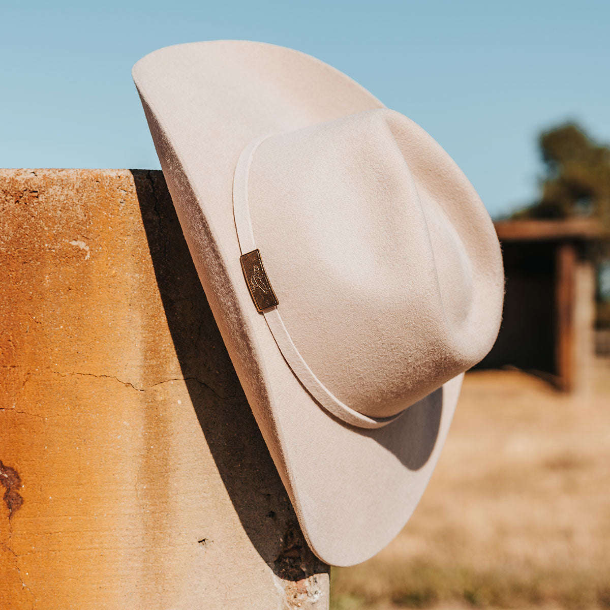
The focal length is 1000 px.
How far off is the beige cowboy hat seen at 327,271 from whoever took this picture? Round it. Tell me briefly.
Roughly 27 inches from the viewpoint.
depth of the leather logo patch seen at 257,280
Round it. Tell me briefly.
27 inches from the camera.
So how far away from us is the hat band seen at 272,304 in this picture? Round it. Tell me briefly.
I'd say 27 inches.
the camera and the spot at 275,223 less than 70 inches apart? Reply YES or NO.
YES
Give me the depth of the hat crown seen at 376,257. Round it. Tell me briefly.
That's 27 inches.
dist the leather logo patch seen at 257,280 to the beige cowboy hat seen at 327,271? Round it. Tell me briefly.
Around 2 inches, point to point.
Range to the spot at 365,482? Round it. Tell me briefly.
It's roughly 30 inches from the lens.
